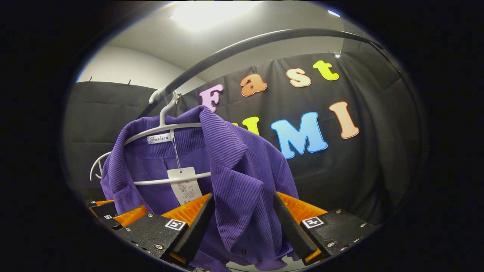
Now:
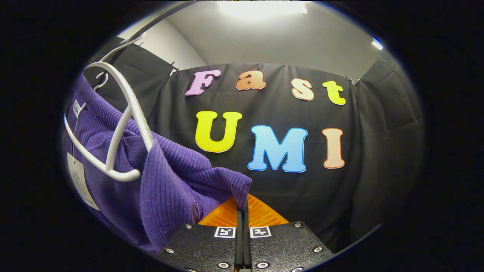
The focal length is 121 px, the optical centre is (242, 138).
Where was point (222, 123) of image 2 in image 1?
[245, 130]
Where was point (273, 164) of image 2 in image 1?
[299, 149]
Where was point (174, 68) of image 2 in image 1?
[176, 95]
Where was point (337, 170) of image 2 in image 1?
[355, 138]
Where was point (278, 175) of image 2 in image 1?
[306, 157]
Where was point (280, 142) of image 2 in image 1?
[298, 130]
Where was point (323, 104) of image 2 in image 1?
[321, 84]
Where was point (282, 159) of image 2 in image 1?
[305, 143]
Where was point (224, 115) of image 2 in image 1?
[244, 122]
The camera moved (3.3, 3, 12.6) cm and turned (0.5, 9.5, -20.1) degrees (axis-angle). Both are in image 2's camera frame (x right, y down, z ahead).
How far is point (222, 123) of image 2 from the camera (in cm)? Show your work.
In image 1: (245, 130)
Lens distortion: small
Corrected for the turn = (245, 130) rotated by (-0.5, -9.5, 20.1) degrees = (228, 129)
Shift in x = 228 - 222 = 6 px, too small to triangulate
Depth by eye ≈ 81.2 cm
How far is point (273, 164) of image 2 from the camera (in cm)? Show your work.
In image 1: (299, 149)
Lens distortion: too large to triangulate
Depth by eye ≈ 69.4 cm
